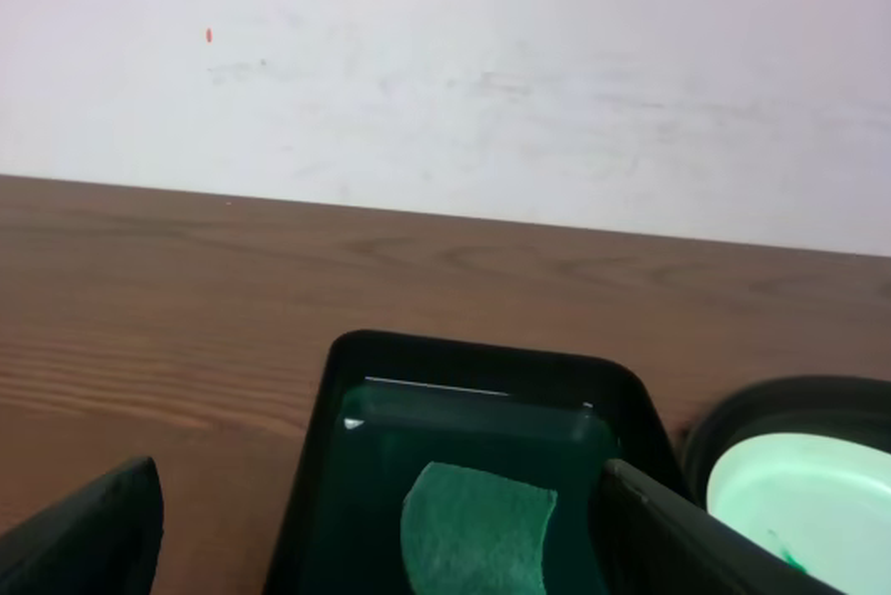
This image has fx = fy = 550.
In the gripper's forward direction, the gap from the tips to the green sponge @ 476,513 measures 107 millimetres.
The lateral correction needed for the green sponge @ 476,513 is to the right.
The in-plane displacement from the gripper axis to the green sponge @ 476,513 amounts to 46 millimetres to the right and 126 millimetres down.
